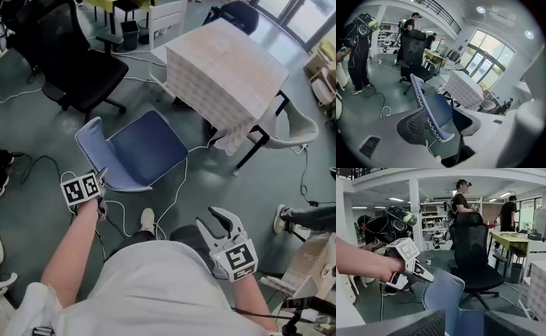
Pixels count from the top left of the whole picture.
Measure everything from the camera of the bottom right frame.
Of the point at (x=434, y=222) and the point at (x=453, y=261), which is a longer way from the camera? -> point at (x=434, y=222)
Compute the depth of the point at (x=509, y=175) in camera coordinates. Give it in metres. Number only. -> 2.80
Which is closer: the point at (x=528, y=184), the point at (x=478, y=297)? -> point at (x=478, y=297)
Is the point at (x=516, y=305) out past 1.7 meters from the camera? Write 1 for yes and 0 for no. -> 0
Distance of the point at (x=474, y=179) from the lens, in metres? Number only. -> 3.56
Measure how far the point at (x=509, y=175) and the point at (x=474, y=179) are from each other. Give it in metres. Number only. -> 1.21
Length of the straight line joining the point at (x=516, y=305) and the point at (x=478, y=297), in metres? Number only. -> 0.54
